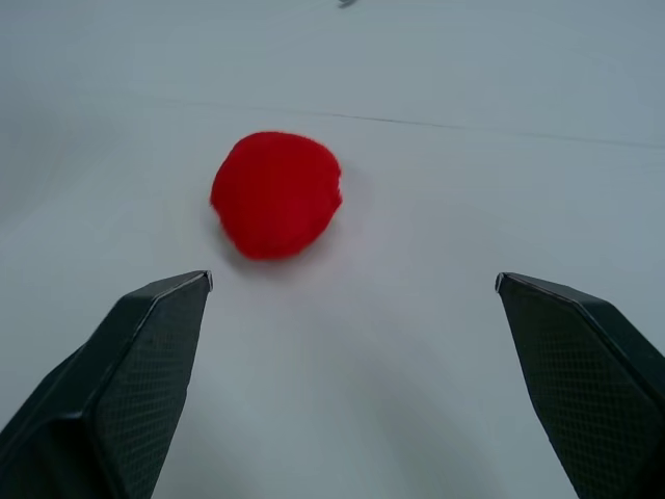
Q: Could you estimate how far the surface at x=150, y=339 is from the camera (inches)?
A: 2.6 inches.
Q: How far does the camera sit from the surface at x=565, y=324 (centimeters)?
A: 7.2 centimeters.
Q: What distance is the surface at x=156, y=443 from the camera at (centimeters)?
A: 7.0 centimeters.
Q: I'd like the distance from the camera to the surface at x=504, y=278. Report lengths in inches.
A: 3.8 inches.
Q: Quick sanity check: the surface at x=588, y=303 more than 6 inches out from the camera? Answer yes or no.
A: No.
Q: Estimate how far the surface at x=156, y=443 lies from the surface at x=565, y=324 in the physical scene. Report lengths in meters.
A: 0.075 meters.
